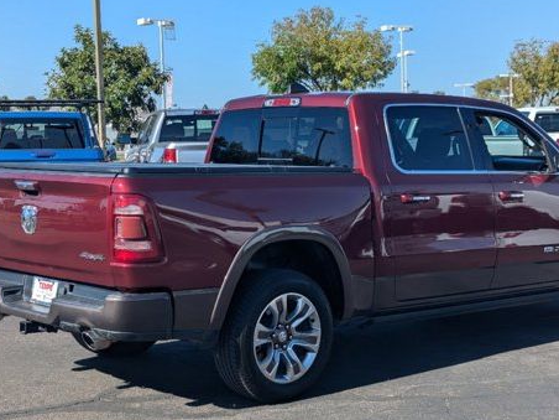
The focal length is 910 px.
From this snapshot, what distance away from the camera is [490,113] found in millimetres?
7243

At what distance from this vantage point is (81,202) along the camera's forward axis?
5362 mm

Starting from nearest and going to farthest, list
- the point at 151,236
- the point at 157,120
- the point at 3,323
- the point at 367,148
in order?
the point at 151,236 → the point at 367,148 → the point at 3,323 → the point at 157,120

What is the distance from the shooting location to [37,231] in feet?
18.7

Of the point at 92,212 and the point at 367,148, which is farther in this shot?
the point at 367,148

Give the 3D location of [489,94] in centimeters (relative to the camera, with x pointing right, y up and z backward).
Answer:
(1774, 974, -7698)

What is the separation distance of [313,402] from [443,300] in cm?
139

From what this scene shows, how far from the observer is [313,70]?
101 feet

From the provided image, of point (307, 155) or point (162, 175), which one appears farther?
point (307, 155)

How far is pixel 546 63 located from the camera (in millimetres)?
47979

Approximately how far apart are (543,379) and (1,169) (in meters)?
3.93

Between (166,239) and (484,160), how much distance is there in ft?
9.49

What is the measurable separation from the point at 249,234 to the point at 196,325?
630 millimetres

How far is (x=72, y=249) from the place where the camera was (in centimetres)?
545

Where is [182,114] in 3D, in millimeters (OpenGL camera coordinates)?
(-1780, 1747, -16821)

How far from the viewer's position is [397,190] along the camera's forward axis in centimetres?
631

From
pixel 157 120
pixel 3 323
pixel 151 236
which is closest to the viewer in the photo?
pixel 151 236

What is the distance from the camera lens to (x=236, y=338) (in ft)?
18.3

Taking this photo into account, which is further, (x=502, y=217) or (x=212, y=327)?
(x=502, y=217)

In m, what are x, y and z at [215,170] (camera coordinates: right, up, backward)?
(-0.38, 0.24, -5.51)

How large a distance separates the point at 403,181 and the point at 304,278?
1.06m

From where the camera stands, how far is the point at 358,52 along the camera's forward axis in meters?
30.8

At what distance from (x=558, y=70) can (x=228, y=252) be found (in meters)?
46.0
